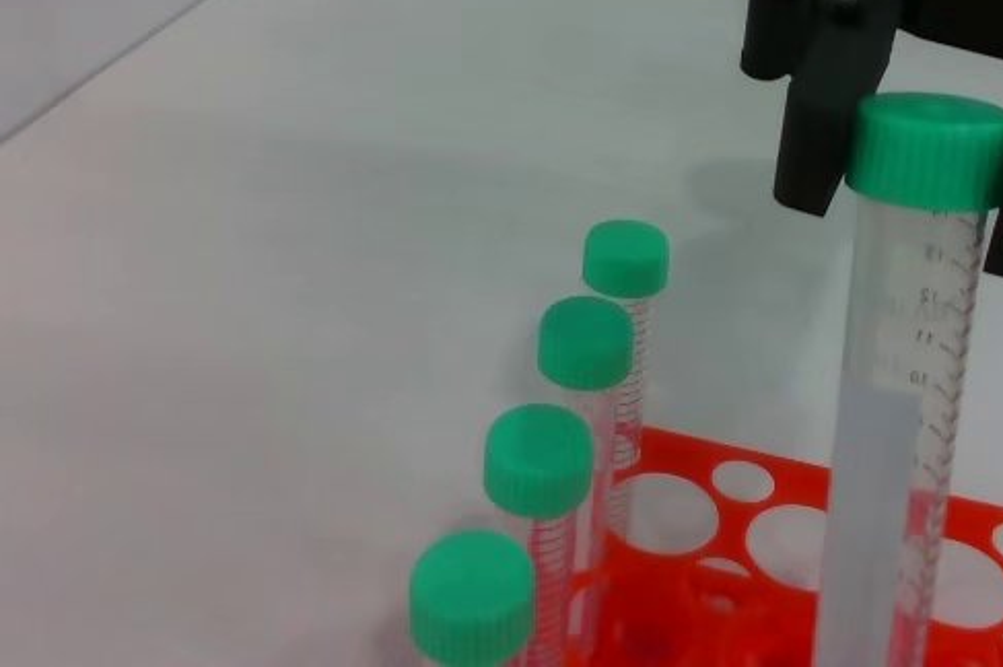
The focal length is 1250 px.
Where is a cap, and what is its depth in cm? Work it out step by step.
Position in the image: (474, 583)
Edge pixels: (410, 598), (532, 598)
Size in pixels = 532 - 410 = 122 px
Real size ≈ 1.9 cm
Distance = focal length × real size / size in pixels = 1250 × 1.9 / 122 = 19.5 cm
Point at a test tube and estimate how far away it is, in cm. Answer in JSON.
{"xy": [931, 153], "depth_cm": 18.8}
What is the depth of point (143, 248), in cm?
47.0
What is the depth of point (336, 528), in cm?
35.9
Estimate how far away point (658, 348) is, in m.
0.447
